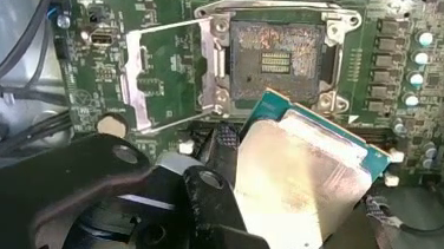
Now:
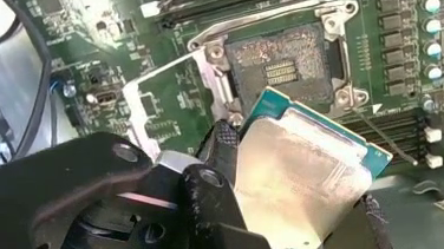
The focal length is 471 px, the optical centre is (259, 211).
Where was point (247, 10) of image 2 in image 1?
out of view
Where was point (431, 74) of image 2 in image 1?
[408, 101]
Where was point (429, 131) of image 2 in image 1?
[393, 152]
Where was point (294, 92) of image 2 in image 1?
[283, 84]
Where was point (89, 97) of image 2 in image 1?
[83, 34]
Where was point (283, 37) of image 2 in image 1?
[287, 29]
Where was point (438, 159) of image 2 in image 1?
[395, 179]
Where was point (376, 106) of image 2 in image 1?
[352, 117]
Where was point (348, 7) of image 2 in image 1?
[352, 20]
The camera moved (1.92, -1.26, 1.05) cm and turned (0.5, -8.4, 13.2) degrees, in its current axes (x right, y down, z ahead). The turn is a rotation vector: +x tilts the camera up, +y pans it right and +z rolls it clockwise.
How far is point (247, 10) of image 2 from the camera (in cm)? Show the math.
Match in image 1: out of view, so can't triangulate
Depth by eye ≈ 27.0 cm
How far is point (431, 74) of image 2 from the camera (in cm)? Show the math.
Match in image 1: (408, 101)
Lens distortion: small
With the camera's turn undone = (408, 101) rotated by (-0.5, 8.4, -13.2) degrees = (456, 58)
Shift in x = 456 - 431 = 25 px
Pixels from centre = 456 - 259 = 197 px
Depth = (focal length * move right - pixels from centre * move ahead) / shift = (471 * 1.92 - 197 * 1.05) / 25 = (904.32 - 206.85) / 25 = 697.47 / 25 = 27.9 cm
